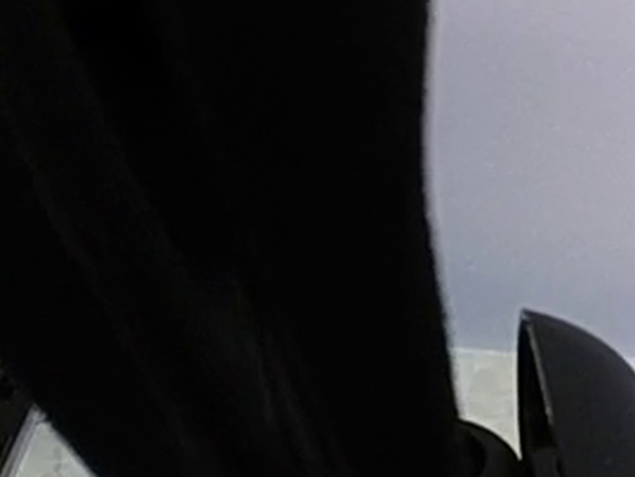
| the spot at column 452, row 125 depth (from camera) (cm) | 58.0 |
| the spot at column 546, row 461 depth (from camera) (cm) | 7.4 |
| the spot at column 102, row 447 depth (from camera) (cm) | 4.5 |
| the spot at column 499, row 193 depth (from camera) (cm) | 60.3 |
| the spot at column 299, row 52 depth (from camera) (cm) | 3.5 |
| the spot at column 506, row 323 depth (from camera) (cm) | 65.9 |
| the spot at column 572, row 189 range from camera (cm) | 59.4 |
